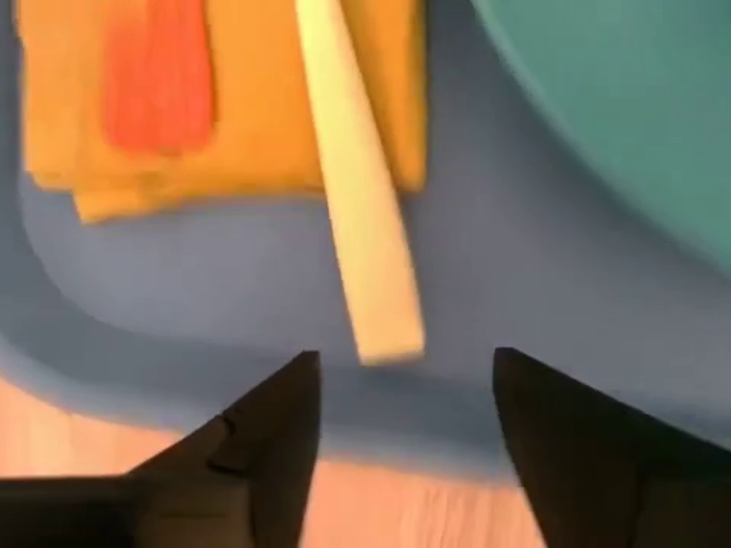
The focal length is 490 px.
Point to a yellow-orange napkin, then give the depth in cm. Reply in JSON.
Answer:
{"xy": [224, 107], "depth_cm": 13.5}

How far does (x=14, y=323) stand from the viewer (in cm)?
13.9

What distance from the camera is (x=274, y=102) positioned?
0.437 feet

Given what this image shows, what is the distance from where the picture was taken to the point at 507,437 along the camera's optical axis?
0.098 m

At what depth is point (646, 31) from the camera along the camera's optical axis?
12.4cm

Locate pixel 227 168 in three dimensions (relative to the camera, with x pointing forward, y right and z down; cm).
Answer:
(13.7, -3.8, -2.9)

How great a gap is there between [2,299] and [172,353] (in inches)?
2.00

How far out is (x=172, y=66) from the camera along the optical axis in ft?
0.437

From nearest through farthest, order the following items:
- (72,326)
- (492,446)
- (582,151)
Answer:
(582,151) → (492,446) → (72,326)

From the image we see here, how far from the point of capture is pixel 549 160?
136mm

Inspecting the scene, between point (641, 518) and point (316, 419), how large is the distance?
5.6cm

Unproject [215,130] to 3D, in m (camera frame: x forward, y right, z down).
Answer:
(0.136, -0.041, -0.040)

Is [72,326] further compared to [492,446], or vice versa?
[72,326]

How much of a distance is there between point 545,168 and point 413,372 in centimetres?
6.8

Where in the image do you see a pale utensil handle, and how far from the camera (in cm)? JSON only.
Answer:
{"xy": [361, 215], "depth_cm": 12.7}

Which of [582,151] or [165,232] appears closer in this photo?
[582,151]

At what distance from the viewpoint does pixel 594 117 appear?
108 millimetres

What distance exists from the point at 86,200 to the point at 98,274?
0.023m

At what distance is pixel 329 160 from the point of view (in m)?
0.128
